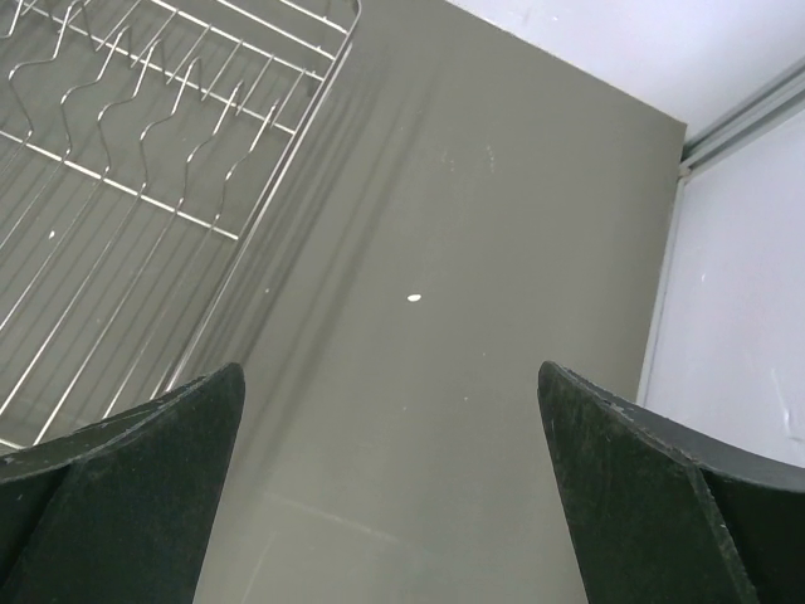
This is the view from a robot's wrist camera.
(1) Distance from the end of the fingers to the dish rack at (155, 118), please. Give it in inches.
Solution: 15.2
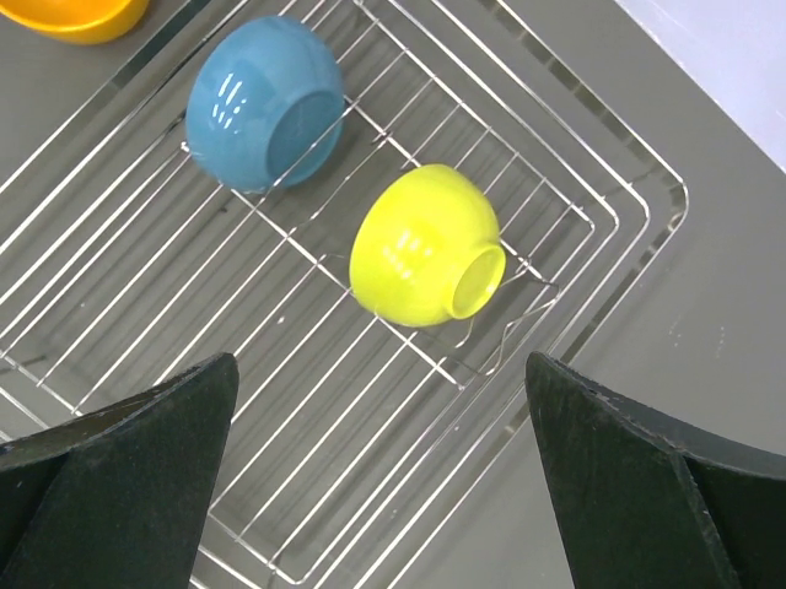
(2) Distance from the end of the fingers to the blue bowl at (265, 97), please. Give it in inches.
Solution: 7.8
